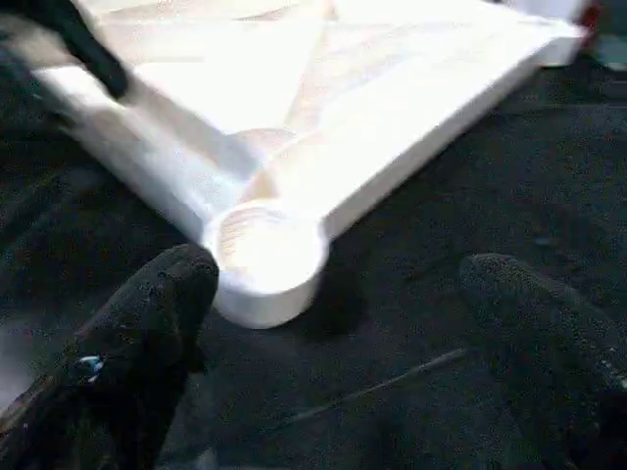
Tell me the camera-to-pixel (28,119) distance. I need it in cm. I'd estimate 29.2 centimetres.
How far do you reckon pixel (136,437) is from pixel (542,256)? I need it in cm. About 25.3 centimetres.
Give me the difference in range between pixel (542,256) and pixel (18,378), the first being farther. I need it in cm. 8.3 centimetres farther.
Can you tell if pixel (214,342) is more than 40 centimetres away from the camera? no
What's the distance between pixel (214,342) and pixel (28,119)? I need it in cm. Roughly 24.1 centimetres in a straight line.
